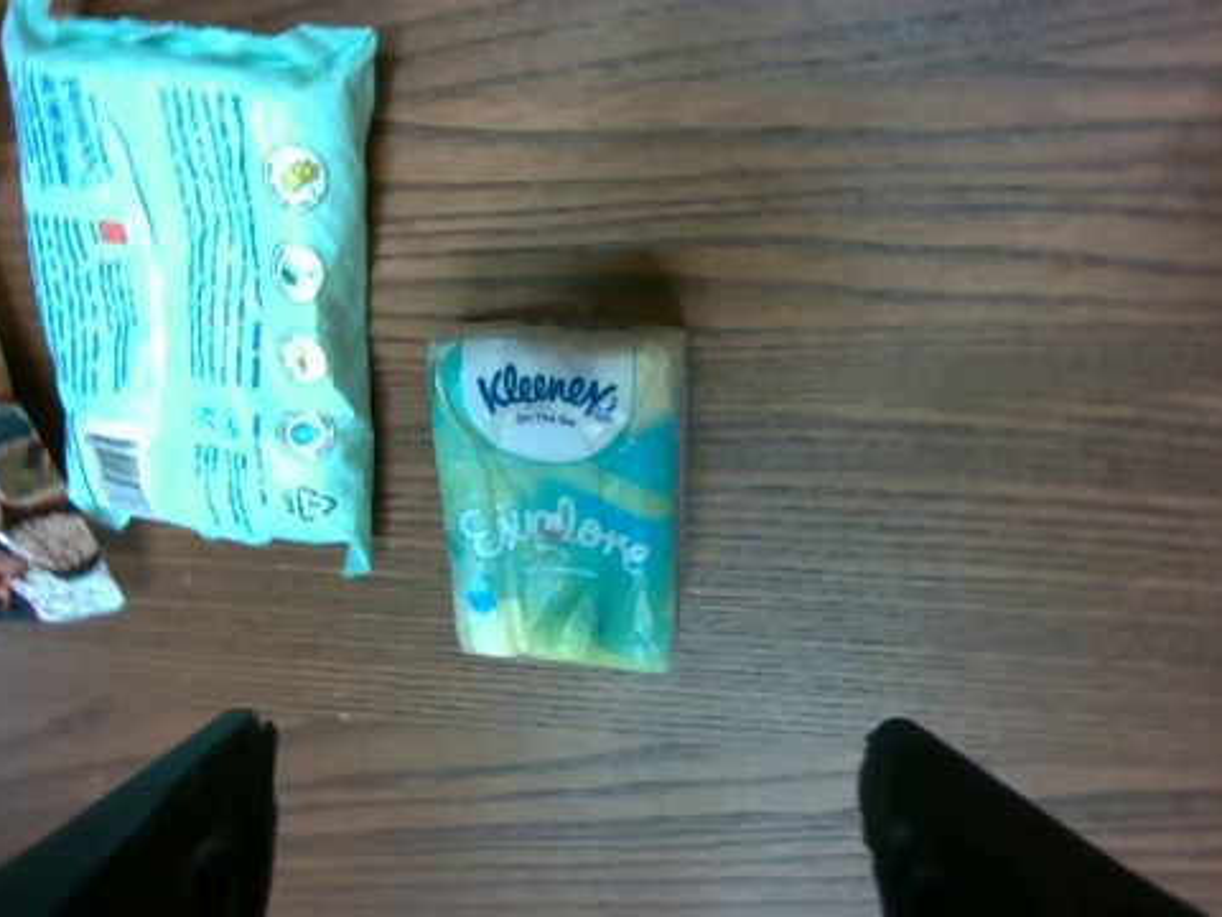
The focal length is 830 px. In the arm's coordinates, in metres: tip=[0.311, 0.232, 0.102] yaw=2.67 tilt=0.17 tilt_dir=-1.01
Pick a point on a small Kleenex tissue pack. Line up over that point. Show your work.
Small Kleenex tissue pack: pixel (561, 398)
Going straight down, the gripper lands at: (650, 497)
Offset right in the image ≈ -0.019 m
Offset up in the image ≈ 0.020 m
Image right, in the arm's axes = (cos(yaw), sin(yaw)) = (cos(2.67), sin(2.67)) = (-0.891, 0.454)
Image up, in the arm's axes = (-sin(yaw), cos(yaw)) = (-0.454, -0.891)
Move = offset right × image right + offset up × image up = -0.019 × (-0.891, 0.454) + 0.020 × (-0.454, -0.891) = (0.008, -0.026) m
Target = tip + move = (0.311, 0.232) + (0.008, -0.026) = (0.319, 0.206) m
Length of the move = √(0.008² + (-0.026)²) = 0.027 m
Lined up before moving (within 0.02 m)? 0.027 ≥ 0.02, so no
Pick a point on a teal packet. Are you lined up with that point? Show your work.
Teal packet: pixel (187, 123)
Going straight down, the gripper lands at: (650, 497)
Offset right in the image ≈ -0.093 m
Offset up in the image ≈ 0.072 m
Image right, in the arm's axes = (cos(yaw), sin(yaw)) = (cos(2.67), sin(2.67)) = (-0.891, 0.454)
Image up, in the arm's axes = (-sin(yaw), cos(yaw)) = (-0.454, -0.891)
Move = offset right × image right + offset up × image up = -0.093 × (-0.891, 0.454) + 0.072 × (-0.454, -0.891) = (0.050, -0.106) m
Target = tip + move = (0.311, 0.232) + (0.050, -0.106) = (0.361, 0.126) m
Length of the move = √(0.050² + (-0.106)²) = 0.117 m
Lined up (within 0.02 m)? 0.117 ≥ 0.02, so no
